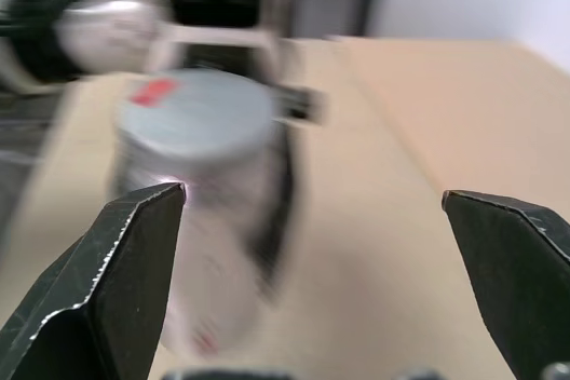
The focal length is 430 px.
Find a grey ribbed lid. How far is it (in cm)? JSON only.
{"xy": [212, 120], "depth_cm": 12.6}
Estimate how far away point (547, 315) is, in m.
0.068
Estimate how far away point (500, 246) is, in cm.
8.1
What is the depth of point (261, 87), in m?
0.141
